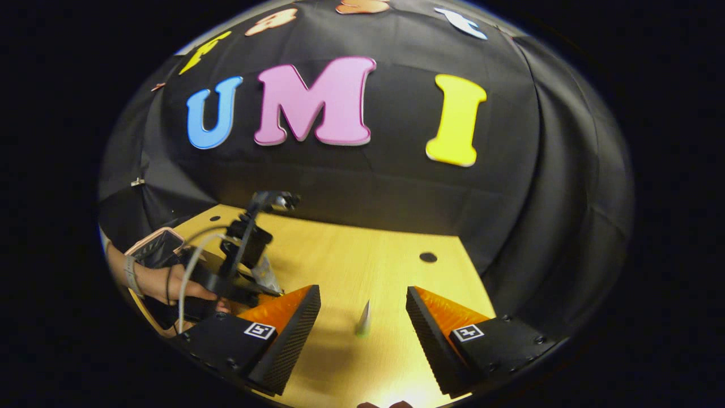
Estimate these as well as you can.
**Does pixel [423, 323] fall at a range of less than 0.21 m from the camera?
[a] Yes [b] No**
a

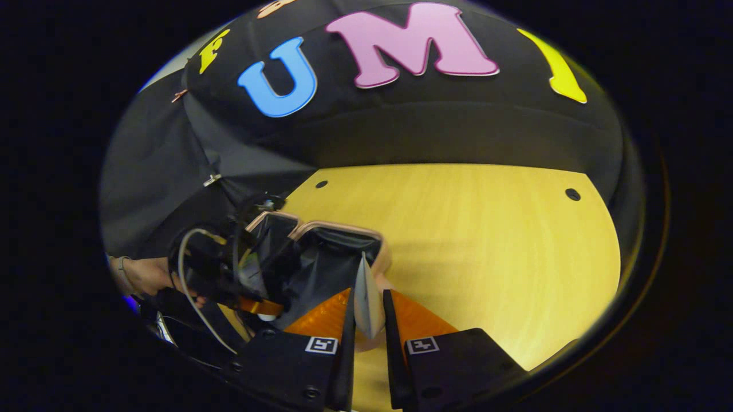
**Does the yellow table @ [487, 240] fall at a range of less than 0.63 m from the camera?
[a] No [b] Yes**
b

